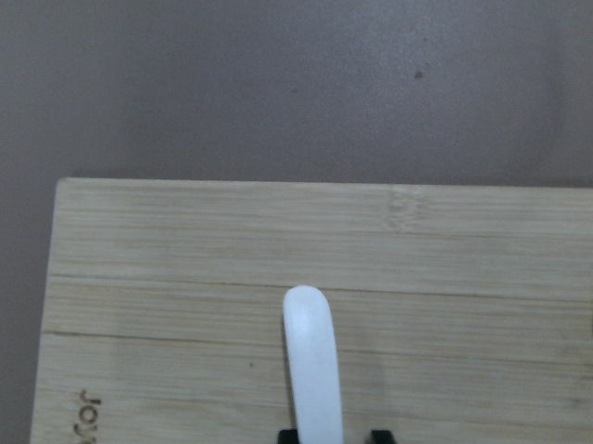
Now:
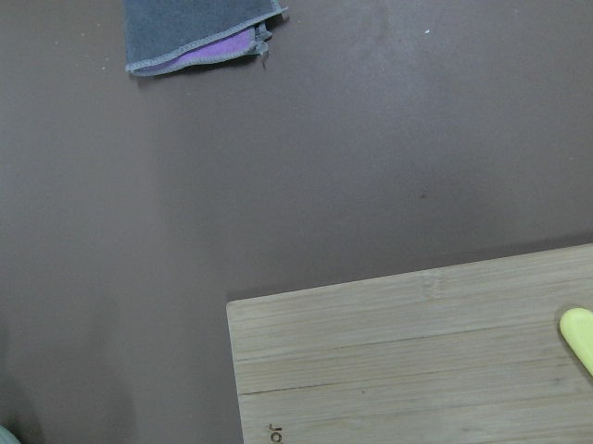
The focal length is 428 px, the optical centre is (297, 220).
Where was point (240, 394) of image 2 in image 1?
[45, 331]
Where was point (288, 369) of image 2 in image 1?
[135, 304]
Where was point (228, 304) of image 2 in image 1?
[61, 180]
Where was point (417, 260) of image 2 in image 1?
[387, 173]
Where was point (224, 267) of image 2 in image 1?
[78, 128]
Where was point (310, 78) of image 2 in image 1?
out of view
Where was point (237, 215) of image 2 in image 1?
[118, 51]
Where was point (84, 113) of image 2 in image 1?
out of view
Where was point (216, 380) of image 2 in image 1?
[22, 305]
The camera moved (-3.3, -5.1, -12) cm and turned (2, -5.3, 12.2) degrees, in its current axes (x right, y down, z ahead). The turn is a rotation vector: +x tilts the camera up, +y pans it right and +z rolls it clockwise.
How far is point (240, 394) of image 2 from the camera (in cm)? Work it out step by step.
Same point in image 1: (45, 331)
Lens distortion: small
Without the rotation = (45, 331) rotated by (-2, 5.3, -12.2) degrees = (122, 387)
Disparity in x = 122 - 240 = -118 px
Pixels from centre = 122 - 297 = -175 px
Depth = (focal length × move right - pixels from centre × move ahead) / disparity = (428 × (-3.3) - (-175) × (-12)) / (-118) = (-1412.4 - 2100) / (-118) = -3512.4 / (-118) = 29.8 cm
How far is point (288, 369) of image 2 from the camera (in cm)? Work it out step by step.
Same point in image 1: (135, 304)
Lens distortion: small
Without the rotation = (135, 304) rotated by (-2, 5.3, -12.2) degrees = (200, 345)
Disparity in x = 200 - 288 = -88 px
Pixels from centre = 200 - 297 = -97 px
Depth = (focal length × move right - pixels from centre × move ahead) / disparity = (428 × (-3.3) - (-97) × (-12)) / (-88) = (-1412.4 - 1164) / (-88) = -2576.4 / (-88) = 29.3 cm
